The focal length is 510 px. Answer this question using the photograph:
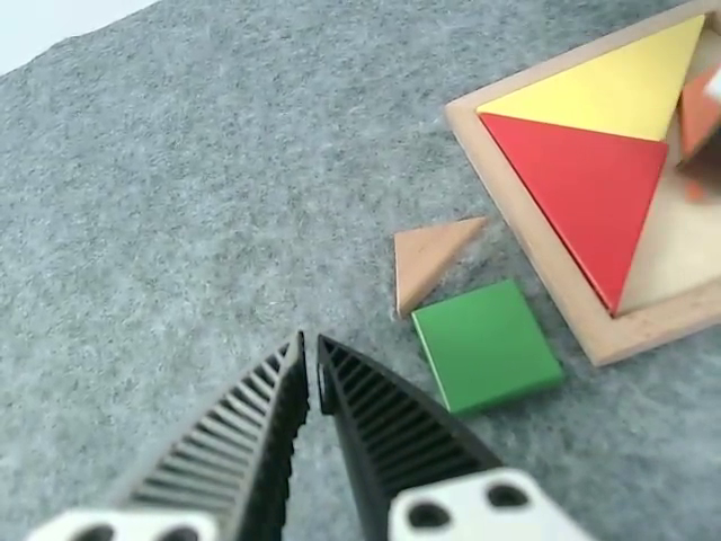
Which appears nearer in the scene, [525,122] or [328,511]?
[328,511]

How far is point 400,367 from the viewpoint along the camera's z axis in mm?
167

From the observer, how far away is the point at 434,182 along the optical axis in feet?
0.667

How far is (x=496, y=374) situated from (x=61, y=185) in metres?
0.221

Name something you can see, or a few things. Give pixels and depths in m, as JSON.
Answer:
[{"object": "tan triangle", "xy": [426, 254], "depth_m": 0.182}, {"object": "green square", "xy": [488, 344], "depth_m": 0.158}]

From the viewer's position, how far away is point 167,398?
18.1 centimetres

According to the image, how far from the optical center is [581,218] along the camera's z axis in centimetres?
17.4

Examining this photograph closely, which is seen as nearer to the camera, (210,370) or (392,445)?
(392,445)

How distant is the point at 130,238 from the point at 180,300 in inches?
1.81

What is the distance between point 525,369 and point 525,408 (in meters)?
0.012

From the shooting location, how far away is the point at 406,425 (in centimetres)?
9.4

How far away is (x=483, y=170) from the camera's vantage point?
0.197m

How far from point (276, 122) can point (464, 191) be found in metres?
0.094

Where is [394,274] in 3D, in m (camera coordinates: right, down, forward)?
(0.017, 0.004, 0.188)

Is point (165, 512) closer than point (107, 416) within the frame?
Yes

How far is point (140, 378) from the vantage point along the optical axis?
18.7 centimetres

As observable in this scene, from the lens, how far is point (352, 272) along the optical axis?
0.188 metres

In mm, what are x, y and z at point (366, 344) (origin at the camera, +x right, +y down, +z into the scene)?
(6, 27, 175)
